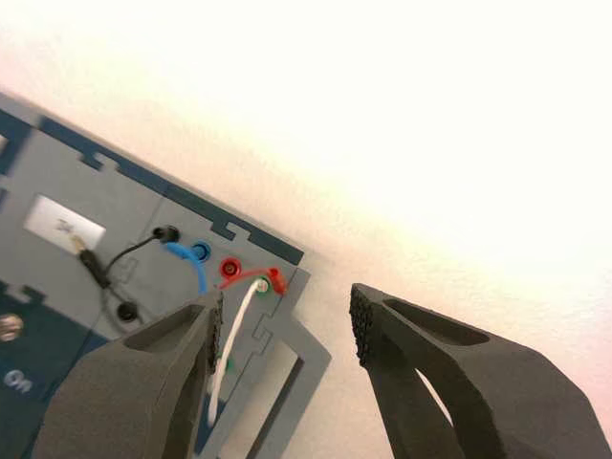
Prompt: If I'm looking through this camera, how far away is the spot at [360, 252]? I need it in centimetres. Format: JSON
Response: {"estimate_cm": 36.0}

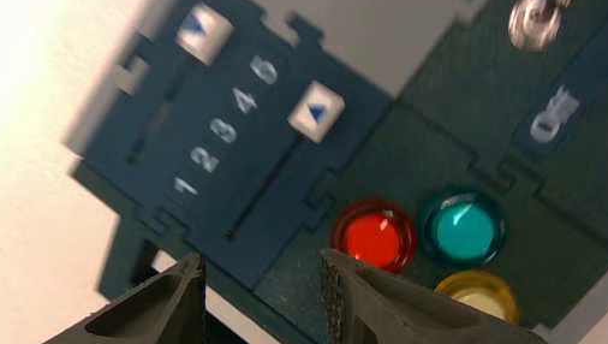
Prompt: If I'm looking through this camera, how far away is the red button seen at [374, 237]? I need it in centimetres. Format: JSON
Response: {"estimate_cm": 20.8}

